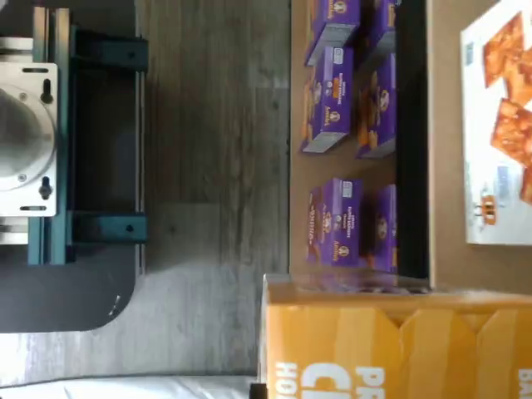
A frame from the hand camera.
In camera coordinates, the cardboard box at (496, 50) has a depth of 291 mm.
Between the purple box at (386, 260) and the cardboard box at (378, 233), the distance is 54 mm.
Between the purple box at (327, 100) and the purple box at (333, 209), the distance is 172 mm.
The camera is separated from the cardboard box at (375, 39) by 871 mm.
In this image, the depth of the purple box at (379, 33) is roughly 849 mm.
